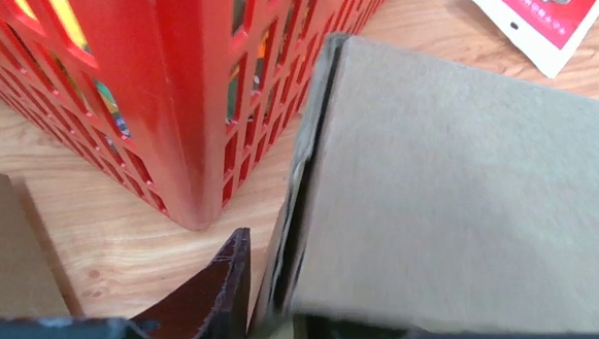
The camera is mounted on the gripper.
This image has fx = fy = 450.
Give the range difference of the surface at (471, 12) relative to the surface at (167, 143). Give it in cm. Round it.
24
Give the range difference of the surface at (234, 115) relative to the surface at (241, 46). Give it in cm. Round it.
4
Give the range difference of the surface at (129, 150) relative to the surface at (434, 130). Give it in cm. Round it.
7
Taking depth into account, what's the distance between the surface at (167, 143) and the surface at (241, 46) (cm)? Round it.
4
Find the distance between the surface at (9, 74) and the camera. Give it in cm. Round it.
17
